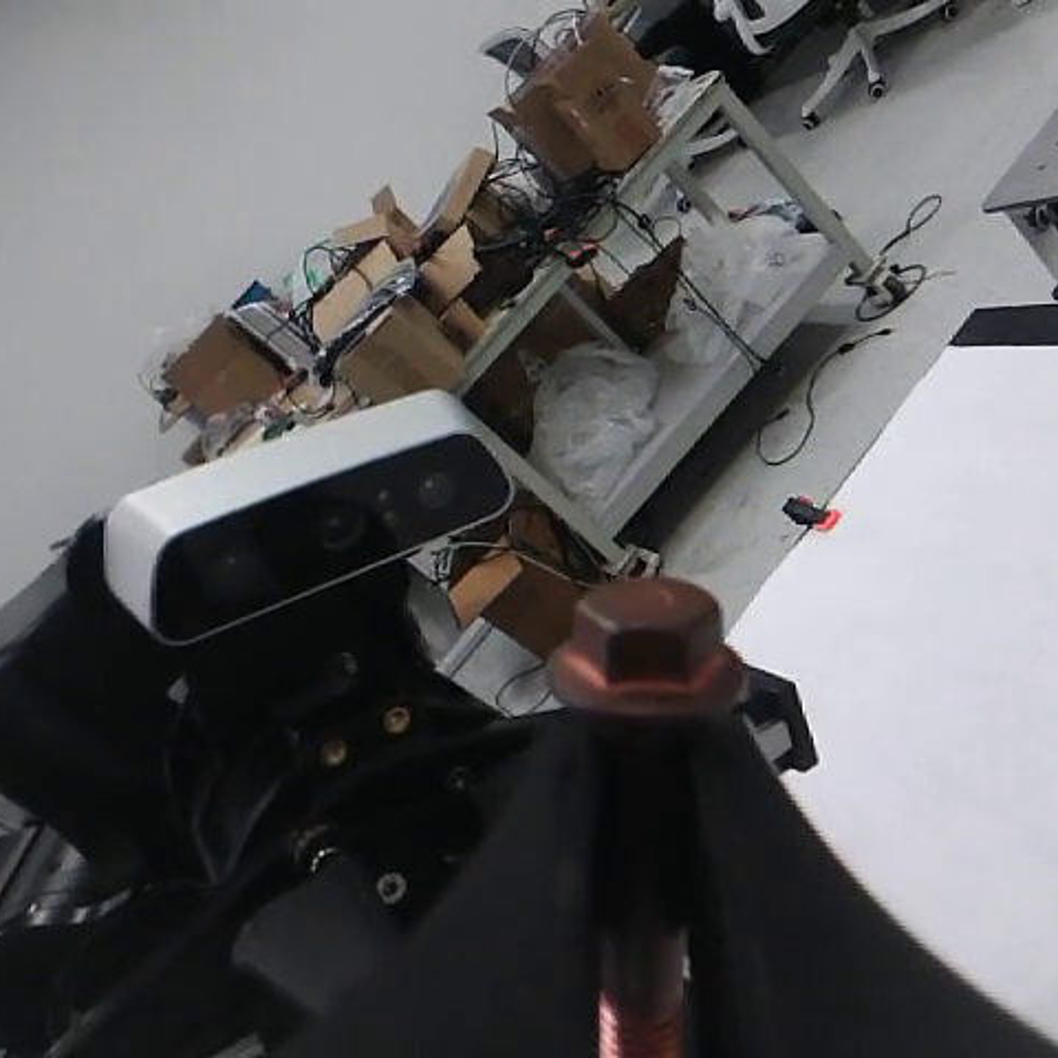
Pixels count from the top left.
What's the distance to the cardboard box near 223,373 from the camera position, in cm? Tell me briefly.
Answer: From the lens, the cardboard box near 223,373 is about 381.2 centimeters away.
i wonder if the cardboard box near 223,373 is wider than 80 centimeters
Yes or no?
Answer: No
